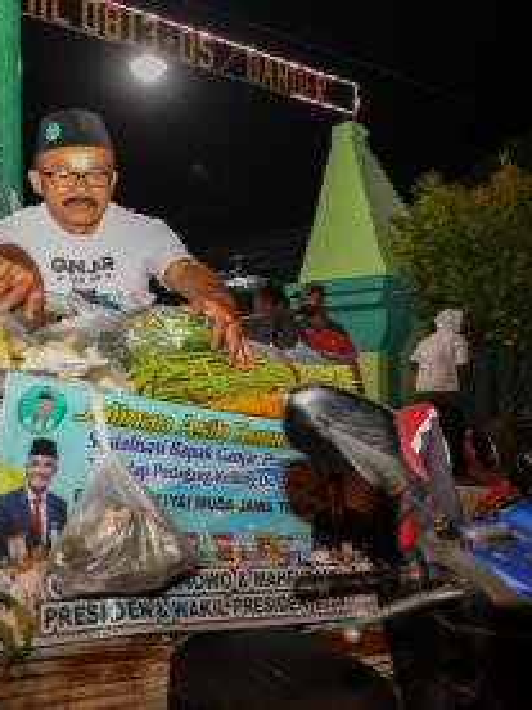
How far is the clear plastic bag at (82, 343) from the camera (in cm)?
297.3
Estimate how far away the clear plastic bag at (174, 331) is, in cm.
341.4
